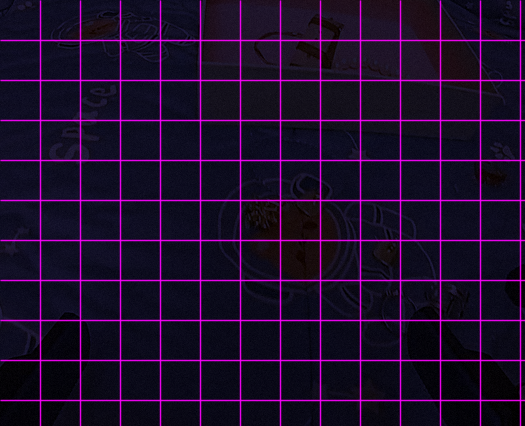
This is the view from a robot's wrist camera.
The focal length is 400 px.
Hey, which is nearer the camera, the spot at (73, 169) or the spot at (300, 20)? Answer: The spot at (73, 169).
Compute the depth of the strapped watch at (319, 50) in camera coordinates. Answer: 0.215 metres.
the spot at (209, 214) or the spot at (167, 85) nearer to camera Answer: The spot at (209, 214).
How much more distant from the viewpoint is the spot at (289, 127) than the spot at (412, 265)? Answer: 0.060 metres.
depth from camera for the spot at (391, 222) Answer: 0.201 metres.
